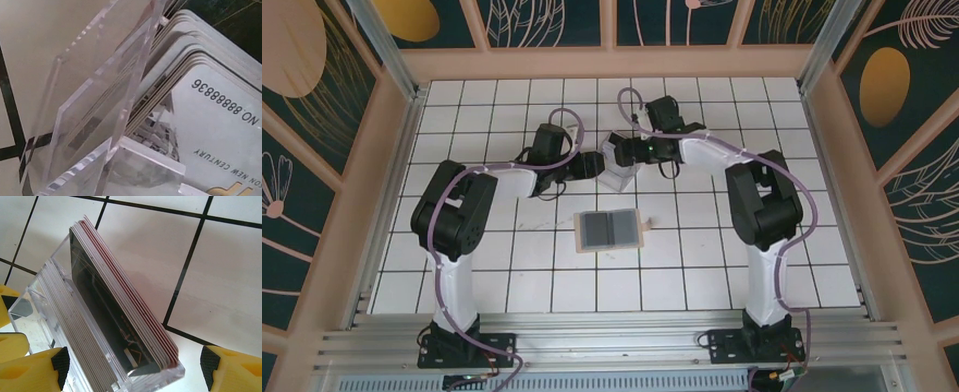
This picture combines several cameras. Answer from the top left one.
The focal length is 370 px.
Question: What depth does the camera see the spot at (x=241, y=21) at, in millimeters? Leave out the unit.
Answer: 113

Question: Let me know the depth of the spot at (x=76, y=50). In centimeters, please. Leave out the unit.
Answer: 15

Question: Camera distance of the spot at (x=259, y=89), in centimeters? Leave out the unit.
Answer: 10

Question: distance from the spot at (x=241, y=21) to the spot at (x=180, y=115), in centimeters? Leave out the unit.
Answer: 4

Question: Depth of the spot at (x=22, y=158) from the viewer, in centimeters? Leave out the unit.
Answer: 12

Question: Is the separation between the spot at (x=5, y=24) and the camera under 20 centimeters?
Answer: yes

